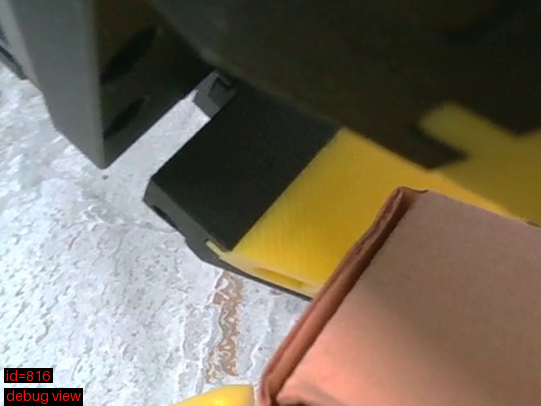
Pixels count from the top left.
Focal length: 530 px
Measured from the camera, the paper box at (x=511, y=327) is 6.9 centimeters away.
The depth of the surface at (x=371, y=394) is 6.3 centimeters.
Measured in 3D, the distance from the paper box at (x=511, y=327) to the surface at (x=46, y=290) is 16.4 centimeters.
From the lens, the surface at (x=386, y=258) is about 7.9 centimeters away.
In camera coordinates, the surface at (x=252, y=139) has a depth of 8.6 centimeters.
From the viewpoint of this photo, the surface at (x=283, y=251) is 8.4 centimeters away.
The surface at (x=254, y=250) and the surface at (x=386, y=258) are 2.1 centimeters apart.
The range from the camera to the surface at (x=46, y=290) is 18.8 centimeters.
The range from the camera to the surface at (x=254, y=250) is 8.3 centimeters.
